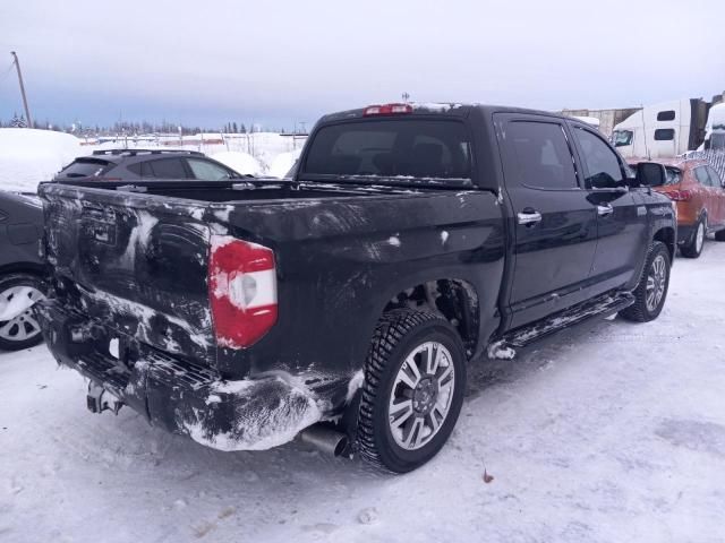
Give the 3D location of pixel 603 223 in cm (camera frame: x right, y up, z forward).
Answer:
(185, 37, 441)

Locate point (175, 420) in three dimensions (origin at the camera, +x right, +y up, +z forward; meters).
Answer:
(-0.77, -0.61, 2.35)

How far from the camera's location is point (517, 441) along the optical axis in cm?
338

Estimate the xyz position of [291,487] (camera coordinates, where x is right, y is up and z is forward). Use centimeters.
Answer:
(-36, -111, 295)

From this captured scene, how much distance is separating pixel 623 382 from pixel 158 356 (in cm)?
335

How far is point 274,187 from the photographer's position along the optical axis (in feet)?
14.8

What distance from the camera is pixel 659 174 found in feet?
16.1

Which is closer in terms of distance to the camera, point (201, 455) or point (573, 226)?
point (201, 455)

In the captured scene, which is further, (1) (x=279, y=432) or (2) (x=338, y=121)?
(2) (x=338, y=121)

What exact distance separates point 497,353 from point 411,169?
1.30 m

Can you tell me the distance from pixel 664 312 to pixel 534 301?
3.13 m

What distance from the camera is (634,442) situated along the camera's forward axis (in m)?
3.37

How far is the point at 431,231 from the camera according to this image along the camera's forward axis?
2910 mm

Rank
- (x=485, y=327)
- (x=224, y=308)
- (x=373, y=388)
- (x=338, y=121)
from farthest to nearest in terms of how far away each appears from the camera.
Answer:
(x=338, y=121) → (x=485, y=327) → (x=373, y=388) → (x=224, y=308)

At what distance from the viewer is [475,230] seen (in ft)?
10.4

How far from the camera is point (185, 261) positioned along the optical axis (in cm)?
228

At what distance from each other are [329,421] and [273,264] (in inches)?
35.9

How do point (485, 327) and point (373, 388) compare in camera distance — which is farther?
point (485, 327)

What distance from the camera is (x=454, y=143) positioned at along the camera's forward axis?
11.6ft

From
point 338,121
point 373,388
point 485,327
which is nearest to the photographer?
point 373,388

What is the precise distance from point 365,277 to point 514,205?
1.35 meters

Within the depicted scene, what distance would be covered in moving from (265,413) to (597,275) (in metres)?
3.22

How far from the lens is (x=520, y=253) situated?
353 centimetres
